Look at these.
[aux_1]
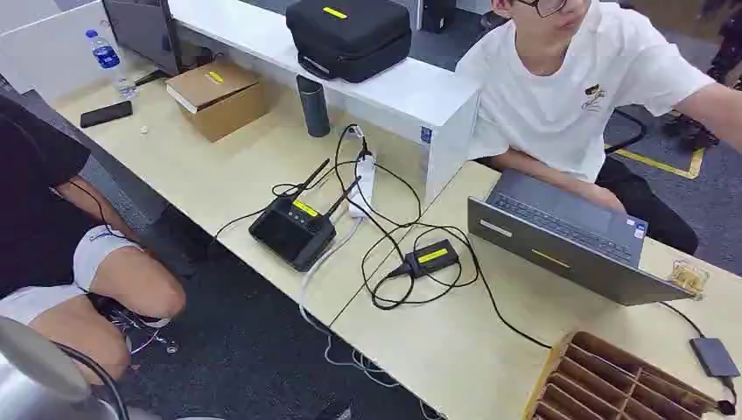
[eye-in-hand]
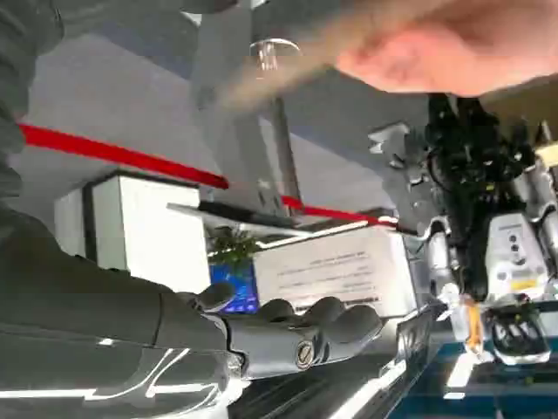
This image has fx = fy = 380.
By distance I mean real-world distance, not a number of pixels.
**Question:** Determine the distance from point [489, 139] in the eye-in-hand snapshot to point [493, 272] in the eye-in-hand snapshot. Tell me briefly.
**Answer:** Just about 0.64 metres.

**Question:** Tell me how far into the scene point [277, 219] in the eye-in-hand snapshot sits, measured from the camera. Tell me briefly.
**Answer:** Roughly 1.27 metres.

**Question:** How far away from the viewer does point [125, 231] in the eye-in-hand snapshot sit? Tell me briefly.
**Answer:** Roughly 3.17 metres.

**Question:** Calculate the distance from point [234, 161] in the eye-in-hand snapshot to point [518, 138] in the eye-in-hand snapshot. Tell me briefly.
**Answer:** Roughly 1.43 metres in a straight line.

